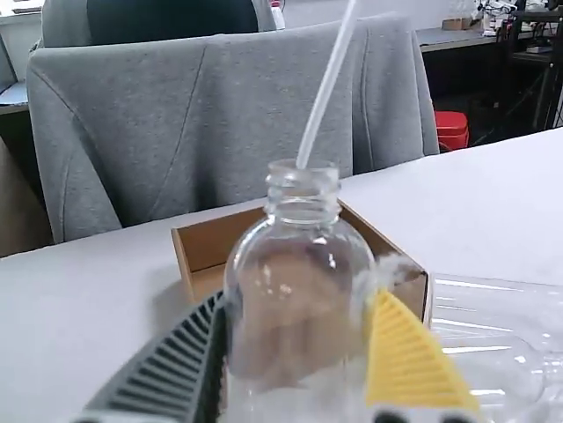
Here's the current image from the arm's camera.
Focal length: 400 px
Between the spot at pixel (274, 42) and the spot at pixel (339, 246), the one that comes first in depth is the spot at pixel (339, 246).
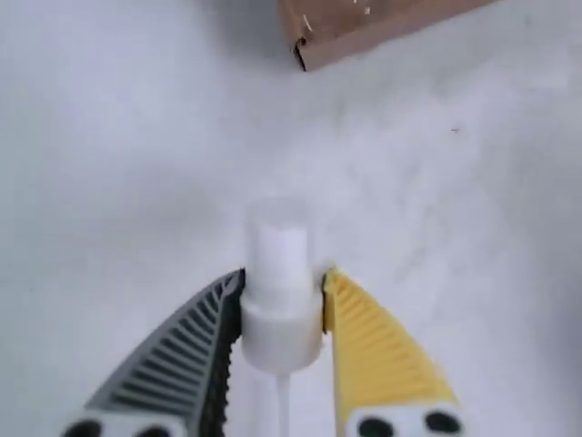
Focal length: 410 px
Between the spot at pixel (188, 145) and the box at (364, 27), the one that comes first in depth is the box at (364, 27).
